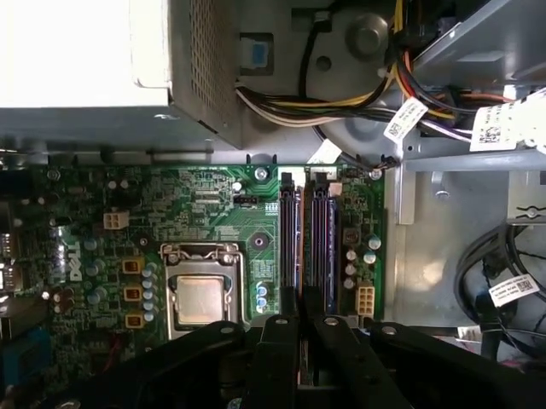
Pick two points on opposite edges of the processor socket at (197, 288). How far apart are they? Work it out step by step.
Real span ≈ 4.6 cm
Opposite edges: (166, 291), (238, 285)
Apparent span = √((238 − 166)² + (291 − 285)²) = 72 px
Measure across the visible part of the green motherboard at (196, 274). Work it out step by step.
Real span ≈ 23.8 cm
Opposite edges: (23, 281), (383, 267)
Apparent span = √((383 − 23)² + (281 − 267)²) = 360 px
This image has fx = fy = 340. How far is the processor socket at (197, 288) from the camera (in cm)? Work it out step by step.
Depth = focal length × real span ÷ apparent span = 340 × 4.6 ÷ 72 = 21.7 cm
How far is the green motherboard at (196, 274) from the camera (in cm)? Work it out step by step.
Depth = focal length × real span ÷ apparent span = 340 × 23.8 ÷ 360 = 22.5 cm
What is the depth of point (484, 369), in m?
0.085
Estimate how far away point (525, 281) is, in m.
0.193
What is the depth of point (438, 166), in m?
0.172
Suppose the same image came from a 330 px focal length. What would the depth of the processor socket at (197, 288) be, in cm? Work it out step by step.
Depth = focal length × real span ÷ apparent span = 330 × 4.6 ÷ 72 = 21.1 cm
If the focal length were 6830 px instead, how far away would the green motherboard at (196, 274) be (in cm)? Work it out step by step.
Depth = focal length × real span ÷ apparent span = 6830 × 23.8 ÷ 360 = 451.5 cm
